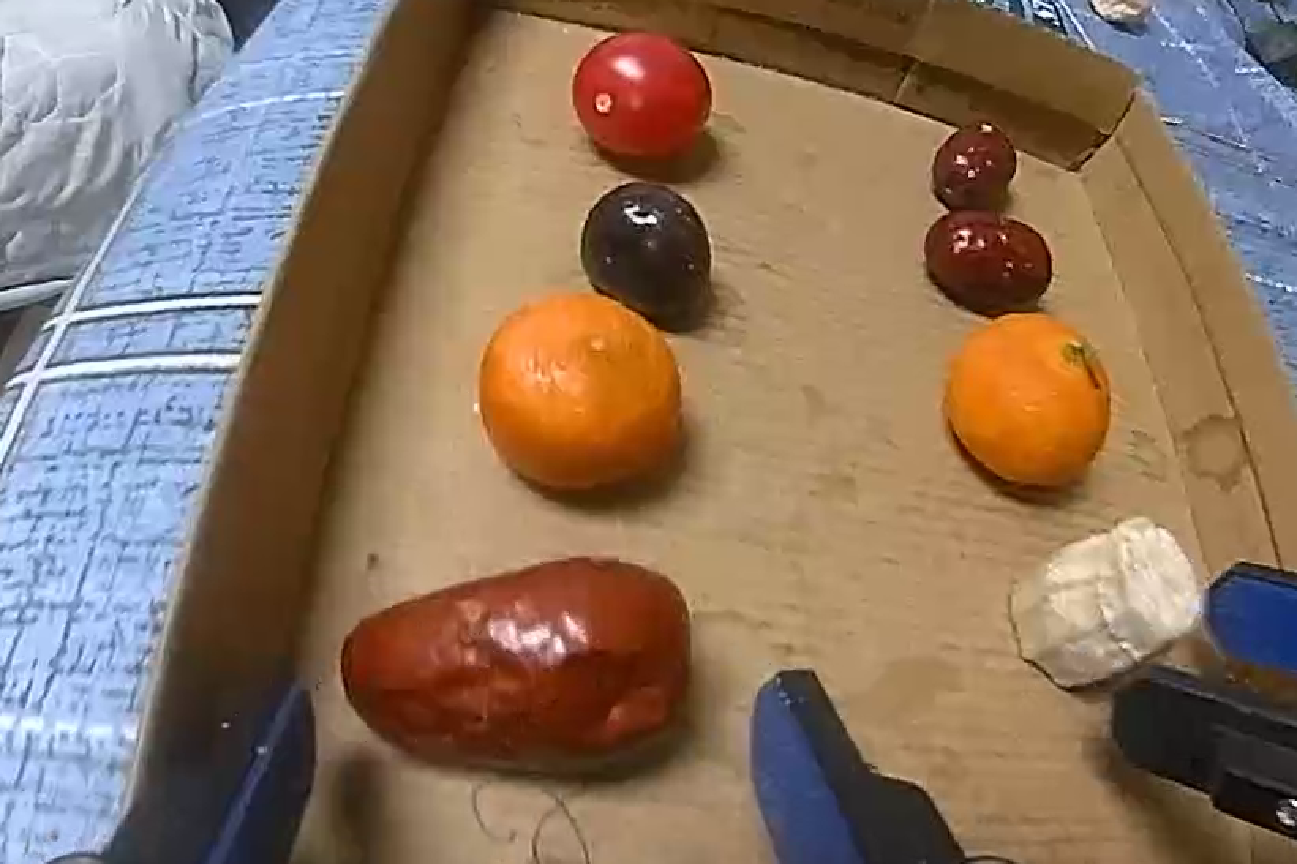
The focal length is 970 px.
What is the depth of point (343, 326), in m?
0.163
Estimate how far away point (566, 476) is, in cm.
15.2
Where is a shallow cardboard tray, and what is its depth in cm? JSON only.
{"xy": [291, 362], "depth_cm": 14.2}
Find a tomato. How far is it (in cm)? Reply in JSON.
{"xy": [642, 92], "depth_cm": 19.5}
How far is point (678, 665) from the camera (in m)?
0.125
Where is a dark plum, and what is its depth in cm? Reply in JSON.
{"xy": [645, 255], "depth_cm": 17.4}
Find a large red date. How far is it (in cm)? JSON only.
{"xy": [517, 665], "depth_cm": 11.9}
